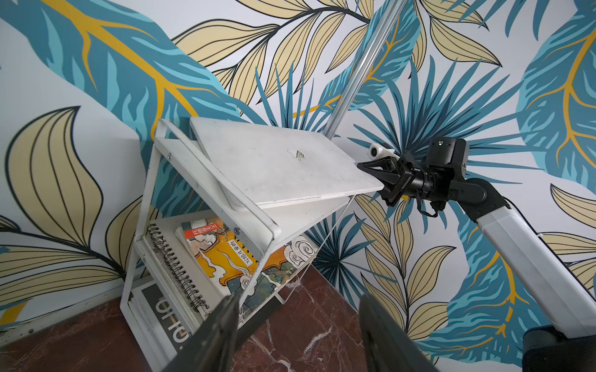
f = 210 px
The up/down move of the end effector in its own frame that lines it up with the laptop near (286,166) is 0.028 m down.
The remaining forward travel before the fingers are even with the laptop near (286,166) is 0.228 m.
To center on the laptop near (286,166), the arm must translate left.
